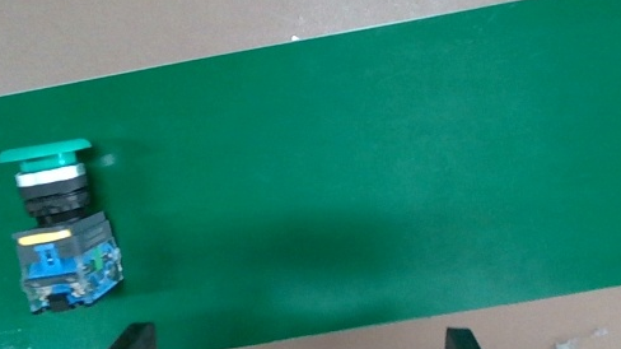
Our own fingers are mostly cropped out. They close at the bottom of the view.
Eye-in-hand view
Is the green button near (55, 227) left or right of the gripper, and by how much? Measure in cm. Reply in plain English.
Around 12.1 centimetres to the left.
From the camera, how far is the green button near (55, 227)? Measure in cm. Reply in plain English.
Estimated at 23.0 centimetres.
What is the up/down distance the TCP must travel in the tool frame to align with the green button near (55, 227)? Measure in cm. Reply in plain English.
You need 2.0 centimetres up.
